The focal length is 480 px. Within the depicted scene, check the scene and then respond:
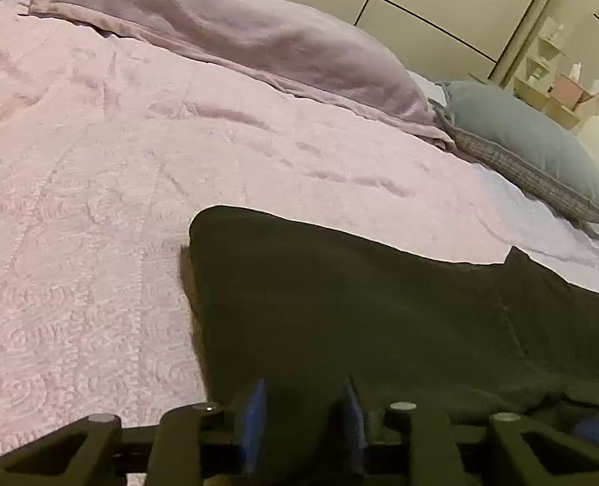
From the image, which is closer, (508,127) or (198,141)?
(198,141)

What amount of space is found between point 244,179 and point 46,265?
21.2cm

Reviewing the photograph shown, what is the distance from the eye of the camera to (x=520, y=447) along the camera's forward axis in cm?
7.6

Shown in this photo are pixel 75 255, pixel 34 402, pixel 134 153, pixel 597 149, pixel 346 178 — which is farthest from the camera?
pixel 597 149

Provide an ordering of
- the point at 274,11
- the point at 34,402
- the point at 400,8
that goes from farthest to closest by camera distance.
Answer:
the point at 400,8 → the point at 274,11 → the point at 34,402

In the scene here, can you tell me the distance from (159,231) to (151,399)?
0.12 metres

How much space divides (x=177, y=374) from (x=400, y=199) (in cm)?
40.2

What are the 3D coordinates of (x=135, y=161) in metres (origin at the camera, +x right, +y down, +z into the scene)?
(-0.115, -0.059, 0.322)

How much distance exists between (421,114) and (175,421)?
75.2 centimetres

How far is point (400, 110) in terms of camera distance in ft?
2.48

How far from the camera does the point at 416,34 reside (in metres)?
1.90

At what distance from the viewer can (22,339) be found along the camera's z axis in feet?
0.53

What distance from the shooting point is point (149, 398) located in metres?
0.17

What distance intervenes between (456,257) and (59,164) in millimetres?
370

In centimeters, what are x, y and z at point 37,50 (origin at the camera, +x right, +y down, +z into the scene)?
(-27.7, -20.9, 42.8)

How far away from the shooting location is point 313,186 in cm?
45.7

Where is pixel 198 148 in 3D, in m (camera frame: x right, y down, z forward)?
(-0.085, -0.081, 0.399)

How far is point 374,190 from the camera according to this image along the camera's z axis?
1.722 feet

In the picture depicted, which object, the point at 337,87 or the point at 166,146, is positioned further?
the point at 337,87

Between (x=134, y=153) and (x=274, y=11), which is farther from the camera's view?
(x=274, y=11)

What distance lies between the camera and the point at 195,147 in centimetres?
40.1

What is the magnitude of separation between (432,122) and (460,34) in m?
1.45

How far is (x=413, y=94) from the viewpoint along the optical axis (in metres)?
0.76
